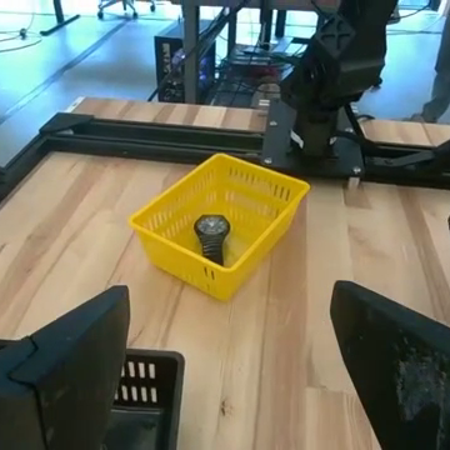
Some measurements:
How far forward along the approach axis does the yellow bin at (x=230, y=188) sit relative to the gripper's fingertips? About 35.4cm, forward only.
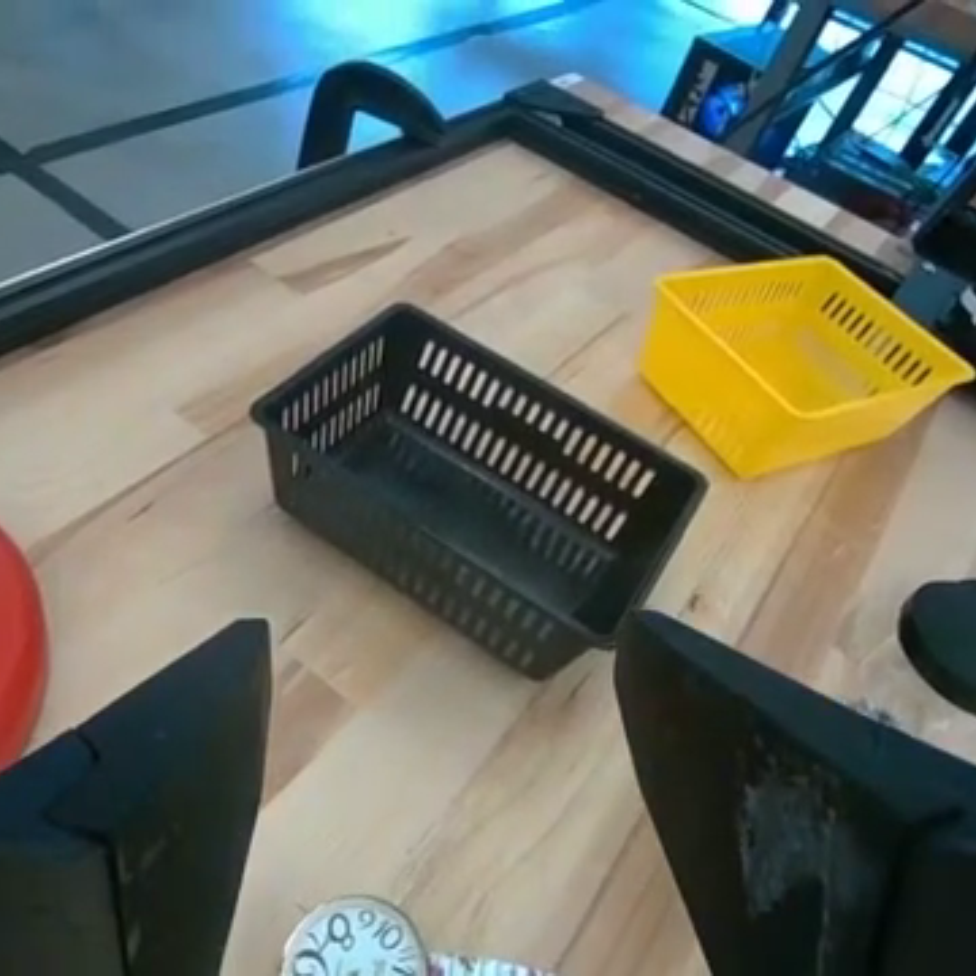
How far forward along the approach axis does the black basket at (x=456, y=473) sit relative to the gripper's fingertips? About 28.7cm, forward only.
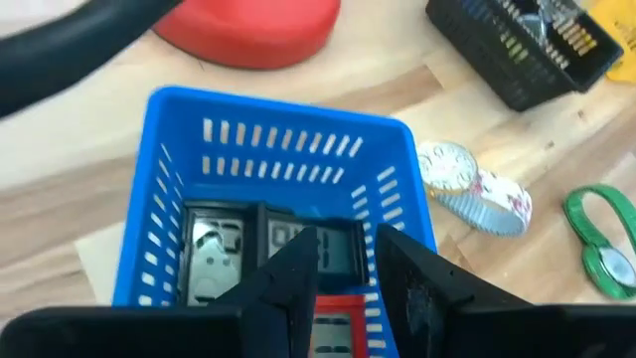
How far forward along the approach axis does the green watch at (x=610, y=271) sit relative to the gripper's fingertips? About 9.7cm, forward only.
